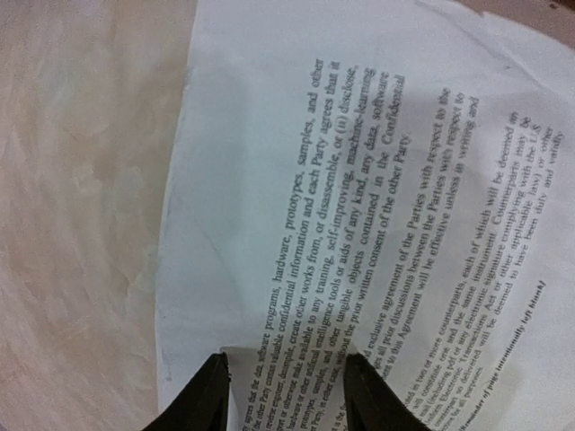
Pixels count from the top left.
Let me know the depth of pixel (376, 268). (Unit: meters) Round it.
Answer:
That's 0.08 meters.
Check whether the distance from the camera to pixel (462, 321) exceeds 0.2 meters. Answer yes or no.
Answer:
No
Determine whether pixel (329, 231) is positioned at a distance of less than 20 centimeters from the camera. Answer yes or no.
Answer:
Yes
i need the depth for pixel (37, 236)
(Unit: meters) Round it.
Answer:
0.12 meters, roughly.
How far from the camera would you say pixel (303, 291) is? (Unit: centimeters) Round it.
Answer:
Around 9 centimeters.
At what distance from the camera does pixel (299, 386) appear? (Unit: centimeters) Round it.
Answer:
Its depth is about 9 centimeters.
